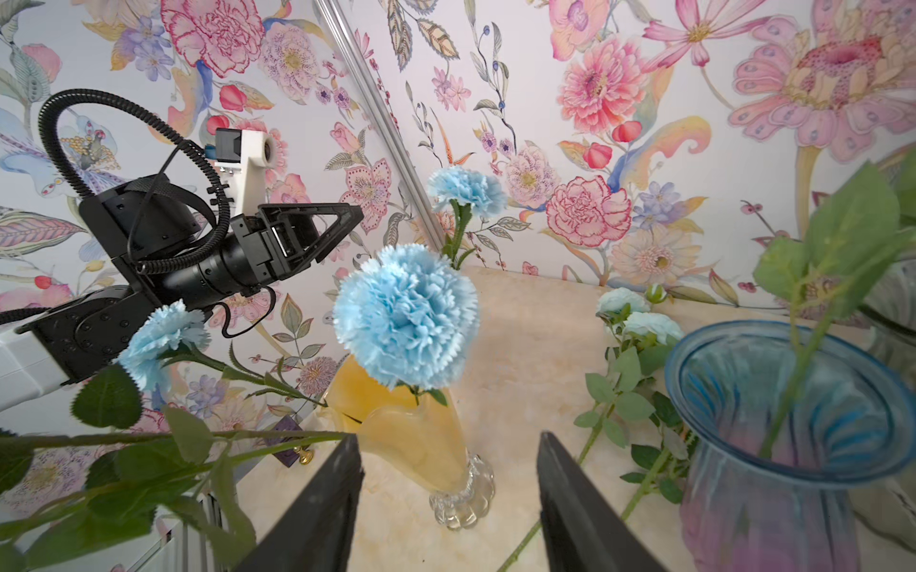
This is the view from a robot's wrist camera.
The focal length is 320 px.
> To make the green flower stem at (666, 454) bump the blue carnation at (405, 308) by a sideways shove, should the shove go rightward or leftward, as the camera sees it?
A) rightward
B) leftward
B)
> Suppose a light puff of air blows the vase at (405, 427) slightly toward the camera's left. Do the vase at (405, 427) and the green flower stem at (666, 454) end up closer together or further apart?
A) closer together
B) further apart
B)
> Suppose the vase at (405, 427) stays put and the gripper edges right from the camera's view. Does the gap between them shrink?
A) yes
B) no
B)
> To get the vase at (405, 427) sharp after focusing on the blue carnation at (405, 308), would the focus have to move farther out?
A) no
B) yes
B)
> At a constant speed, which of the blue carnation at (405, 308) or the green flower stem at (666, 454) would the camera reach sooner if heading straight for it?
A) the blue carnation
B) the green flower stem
A)
